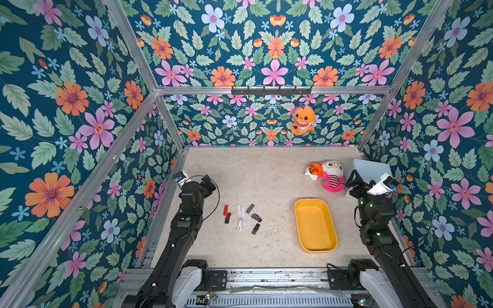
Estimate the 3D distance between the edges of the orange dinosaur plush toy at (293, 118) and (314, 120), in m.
0.110
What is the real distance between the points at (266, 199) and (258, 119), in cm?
46.8
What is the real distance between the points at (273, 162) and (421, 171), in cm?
70.9
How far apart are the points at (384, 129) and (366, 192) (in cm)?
56.6
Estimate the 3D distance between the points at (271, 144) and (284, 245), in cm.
64.9
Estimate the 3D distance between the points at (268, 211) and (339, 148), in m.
0.648
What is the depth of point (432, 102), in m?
0.752
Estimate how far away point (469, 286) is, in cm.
62.3
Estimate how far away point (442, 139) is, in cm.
70.9
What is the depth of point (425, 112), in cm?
78.3
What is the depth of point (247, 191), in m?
1.026
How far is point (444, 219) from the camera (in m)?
0.709
